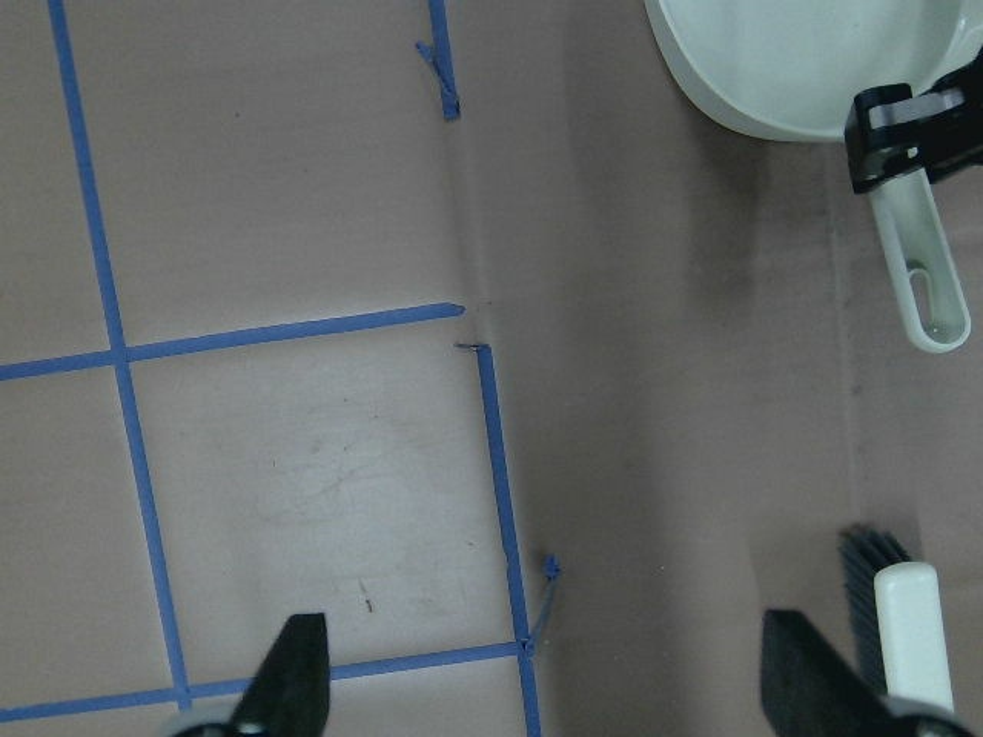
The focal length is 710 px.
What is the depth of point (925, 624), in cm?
43.6
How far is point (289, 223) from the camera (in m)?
0.47
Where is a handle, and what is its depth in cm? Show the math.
Position in the image: (910, 226)
Endpoints: (890, 272), (949, 255)
Span in the image = sqrt((949 - 890)^2 + (272 - 255)^2) = 61 px
True span ≈ 3.3 cm
Depth = focal length * true span / span in the image = 710 * 3.3 / 61 = 38.4 cm
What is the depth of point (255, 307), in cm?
47.1
